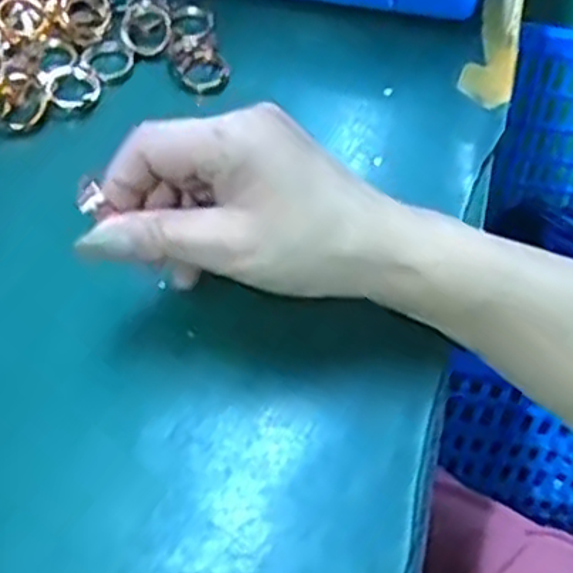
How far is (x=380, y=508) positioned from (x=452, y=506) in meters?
0.236

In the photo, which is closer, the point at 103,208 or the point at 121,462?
the point at 103,208

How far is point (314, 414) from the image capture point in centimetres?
37.9

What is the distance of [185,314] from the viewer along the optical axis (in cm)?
41.5

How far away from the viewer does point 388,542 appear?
0.346 metres

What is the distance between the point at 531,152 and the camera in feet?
3.708

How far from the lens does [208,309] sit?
412mm

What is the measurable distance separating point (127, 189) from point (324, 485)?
5.46 inches

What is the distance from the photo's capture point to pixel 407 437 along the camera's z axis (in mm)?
367

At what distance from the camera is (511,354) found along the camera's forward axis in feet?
1.217

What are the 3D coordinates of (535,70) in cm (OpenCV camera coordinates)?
(28.8, -24.9, 98.3)

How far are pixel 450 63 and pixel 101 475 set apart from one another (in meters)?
0.280

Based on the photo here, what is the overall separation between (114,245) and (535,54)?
728 mm

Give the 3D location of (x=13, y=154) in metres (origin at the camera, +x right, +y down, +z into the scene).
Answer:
(-0.133, -0.066, 0.447)

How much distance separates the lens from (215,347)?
408 mm

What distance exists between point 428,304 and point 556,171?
0.877 m

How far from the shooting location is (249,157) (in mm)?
335

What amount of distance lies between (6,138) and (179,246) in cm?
16.0

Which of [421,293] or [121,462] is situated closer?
[421,293]

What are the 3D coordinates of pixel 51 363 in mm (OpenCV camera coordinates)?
(-104, 32, 420)
